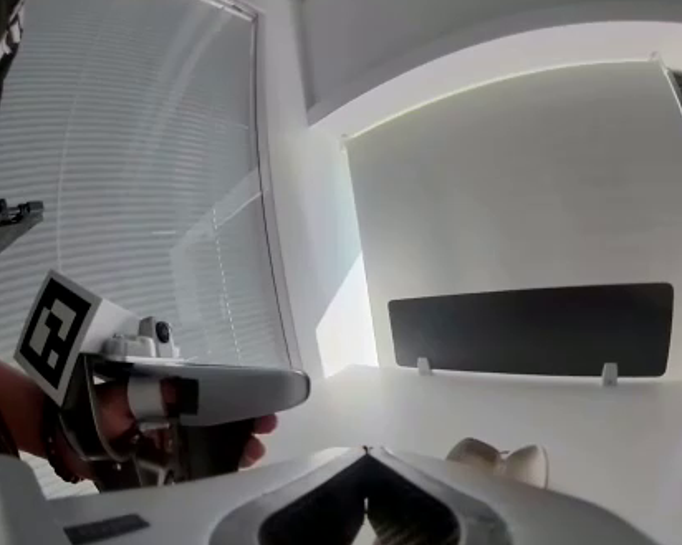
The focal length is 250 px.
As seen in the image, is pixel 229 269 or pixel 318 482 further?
pixel 229 269

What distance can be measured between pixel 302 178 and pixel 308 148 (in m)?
0.16

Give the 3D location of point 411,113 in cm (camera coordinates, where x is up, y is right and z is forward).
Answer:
(65.2, 26.4, 93.0)

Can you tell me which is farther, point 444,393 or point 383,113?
point 383,113

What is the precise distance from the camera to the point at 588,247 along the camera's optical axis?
55.4 cm

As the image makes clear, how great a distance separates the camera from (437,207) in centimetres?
87.3

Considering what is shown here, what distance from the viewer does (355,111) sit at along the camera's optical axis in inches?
38.73

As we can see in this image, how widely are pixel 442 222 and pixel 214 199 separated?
757 mm

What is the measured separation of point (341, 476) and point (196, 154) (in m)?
0.89

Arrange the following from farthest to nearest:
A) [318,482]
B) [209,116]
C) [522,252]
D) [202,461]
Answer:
[209,116]
[522,252]
[202,461]
[318,482]

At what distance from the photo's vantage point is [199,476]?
12.6 centimetres

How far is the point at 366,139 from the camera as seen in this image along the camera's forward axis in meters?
1.07

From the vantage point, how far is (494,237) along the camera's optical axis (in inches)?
29.40

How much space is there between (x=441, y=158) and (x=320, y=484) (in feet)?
3.31

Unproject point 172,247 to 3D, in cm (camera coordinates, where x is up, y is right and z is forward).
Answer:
(8.0, -45.5, 63.2)

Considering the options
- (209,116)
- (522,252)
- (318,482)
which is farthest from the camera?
(209,116)

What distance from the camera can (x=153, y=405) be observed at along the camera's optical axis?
0.10 m

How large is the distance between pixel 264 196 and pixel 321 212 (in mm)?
258

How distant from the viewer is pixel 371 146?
1052 millimetres

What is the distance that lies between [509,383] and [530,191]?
1.987 feet

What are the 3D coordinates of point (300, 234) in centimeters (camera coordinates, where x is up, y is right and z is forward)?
(14.3, -15.1, 94.0)

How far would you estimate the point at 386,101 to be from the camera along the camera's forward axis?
0.92 meters

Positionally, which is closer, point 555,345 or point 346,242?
point 555,345
